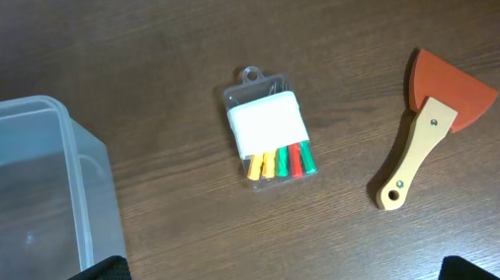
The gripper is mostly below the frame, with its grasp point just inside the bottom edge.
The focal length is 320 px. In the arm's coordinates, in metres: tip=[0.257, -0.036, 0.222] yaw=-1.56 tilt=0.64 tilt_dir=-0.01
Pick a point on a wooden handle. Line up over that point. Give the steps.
Wooden handle: at (433, 121)
Where the gripper would land: (275, 239)
Offset right in the picture: about 0.162 m
Offset up in the picture: about 0.120 m
Picture right, in the arm's axes = (cos(yaw), sin(yaw)) = (cos(-1.56), sin(-1.56)) = (0.011, -1.000)
Picture up, in the arm's axes = (-sin(yaw), cos(yaw)) = (1.000, 0.011)
Move = offset right * picture right + offset up * picture up = 0.162 * (0.011, -1.000) + 0.120 * (1.000, 0.011) = (0.122, -0.161) m
Target = tip + move = (0.257, -0.036) + (0.122, -0.161) = (0.379, -0.197) m
Distance to move = sqrt(0.122^2 + (-0.161)^2) = 0.202 m
Lined up to begin with (within 0.02 m)? 0.202 >= 0.02, so no
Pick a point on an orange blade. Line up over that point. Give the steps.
Orange blade: at (439, 81)
Where the gripper would land: (275, 239)
Offset right in the picture: about 0.177 m
Offset up in the picture: about 0.169 m
Picture right, in the arm's axes = (cos(yaw), sin(yaw)) = (cos(-1.56), sin(-1.56)) = (0.011, -1.000)
Picture up, in the arm's axes = (-sin(yaw), cos(yaw)) = (1.000, 0.011)
Move = offset right * picture right + offset up * picture up = 0.177 * (0.011, -1.000) + 0.169 * (1.000, 0.011) = (0.171, -0.175) m
Target = tip + move = (0.257, -0.036) + (0.171, -0.175) = (0.428, -0.211) m
Distance to move = sqrt(0.171^2 + (-0.175)^2) = 0.245 m
Lined up to begin with (within 0.02 m)? 0.245 >= 0.02, so no
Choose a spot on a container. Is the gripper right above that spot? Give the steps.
Container: at (43, 229)
Where the gripper would land: (275, 239)
Offset right in the picture: about -0.236 m
Offset up in the picture: about 0.007 m
Picture right, in the arm's axes = (cos(yaw), sin(yaw)) = (cos(-1.56), sin(-1.56)) = (0.011, -1.000)
Picture up, in the arm's axes = (-sin(yaw), cos(yaw)) = (1.000, 0.011)
Move = offset right * picture right + offset up * picture up = -0.236 * (0.011, -1.000) + 0.007 * (1.000, 0.011) = (0.004, 0.236) m
Target = tip + move = (0.257, -0.036) + (0.004, 0.236) = (0.261, 0.200) m
Distance to move = sqrt(0.004^2 + 0.236^2) = 0.236 m
Lined up (within 0.02 m)? 0.236 >= 0.02, so no
